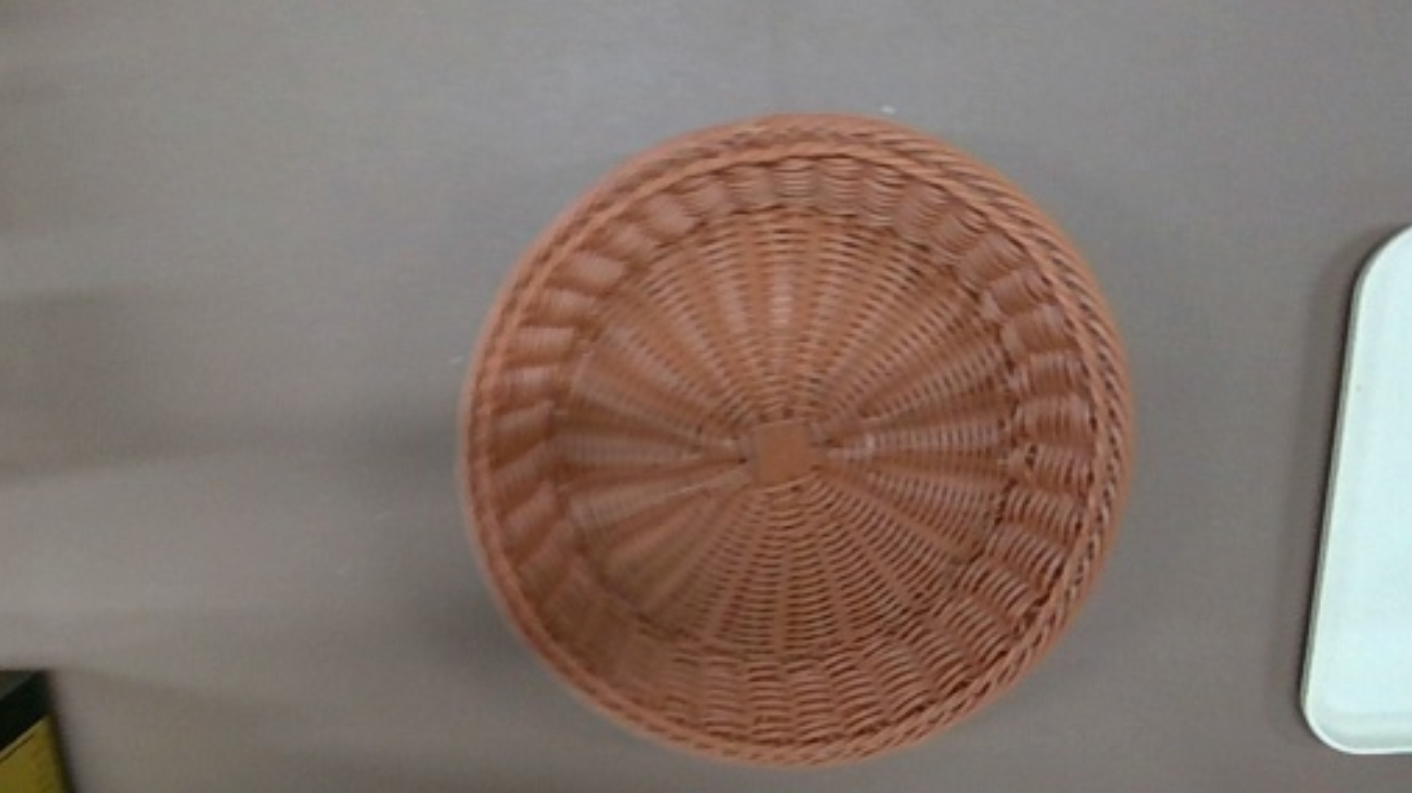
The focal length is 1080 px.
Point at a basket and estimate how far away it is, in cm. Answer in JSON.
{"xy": [797, 399], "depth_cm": 50.7}
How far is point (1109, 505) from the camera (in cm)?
47.0
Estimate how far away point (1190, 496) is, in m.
0.527
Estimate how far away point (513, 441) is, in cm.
49.1
